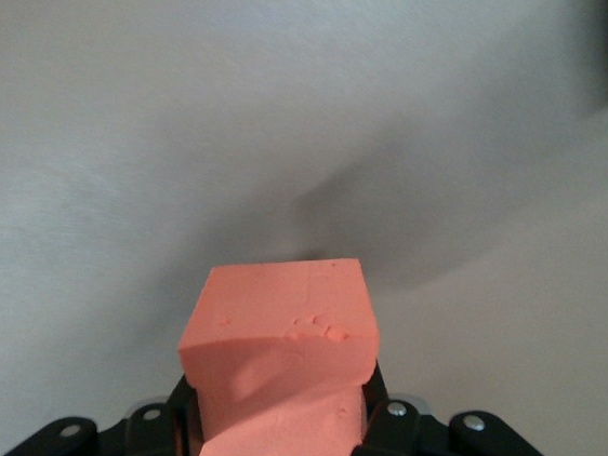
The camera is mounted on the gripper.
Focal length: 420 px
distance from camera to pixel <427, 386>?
26.8 cm
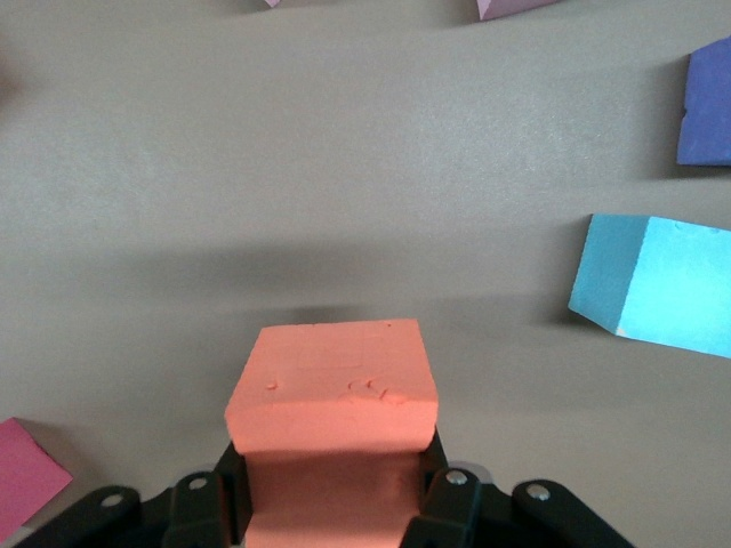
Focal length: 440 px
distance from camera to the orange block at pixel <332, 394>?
12.8 cm
